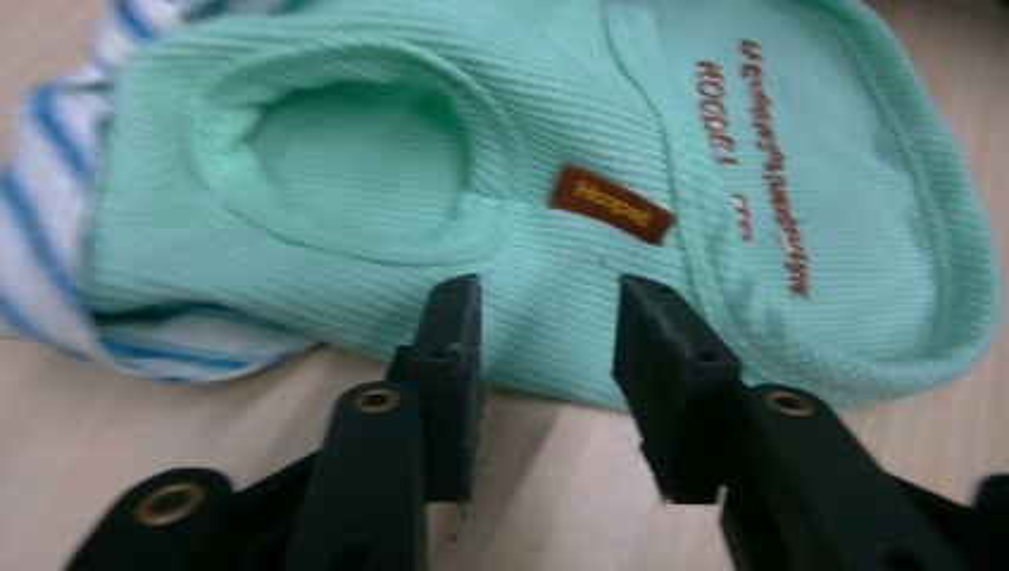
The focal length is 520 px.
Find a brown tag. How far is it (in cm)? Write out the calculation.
Pixel: (591, 196)
Endpoints: (557, 183), (671, 225)
Size in pixels = √((671 − 557)² + (225 − 183)²) = 121 px
True size ≈ 2.9 cm
Depth = focal length × true size / size in pixels = 520 × 2.9 / 121 = 12.5 cm
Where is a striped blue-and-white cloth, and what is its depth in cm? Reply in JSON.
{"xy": [232, 343], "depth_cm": 11.2}
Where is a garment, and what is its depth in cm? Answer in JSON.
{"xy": [348, 136], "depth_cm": 11.6}
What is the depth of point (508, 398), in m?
0.127
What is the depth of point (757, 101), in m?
0.175
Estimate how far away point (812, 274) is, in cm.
15.3
